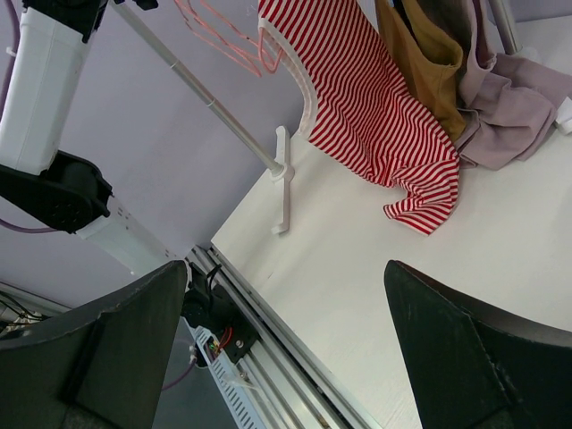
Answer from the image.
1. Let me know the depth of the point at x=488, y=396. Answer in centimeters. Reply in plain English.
The depth of the point at x=488, y=396 is 7.3 centimeters.
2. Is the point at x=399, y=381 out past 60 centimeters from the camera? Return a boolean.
false
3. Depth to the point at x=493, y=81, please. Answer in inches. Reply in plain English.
From where the picture was taken, the point at x=493, y=81 is about 20.9 inches away.
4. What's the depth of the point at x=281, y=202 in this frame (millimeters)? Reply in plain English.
In camera coordinates, the point at x=281, y=202 has a depth of 786 millimeters.
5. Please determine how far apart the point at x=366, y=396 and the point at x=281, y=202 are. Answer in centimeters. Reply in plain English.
Measured point to point, the point at x=366, y=396 and the point at x=281, y=202 are 44.2 centimeters apart.
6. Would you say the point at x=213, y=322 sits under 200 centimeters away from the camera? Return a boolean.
true
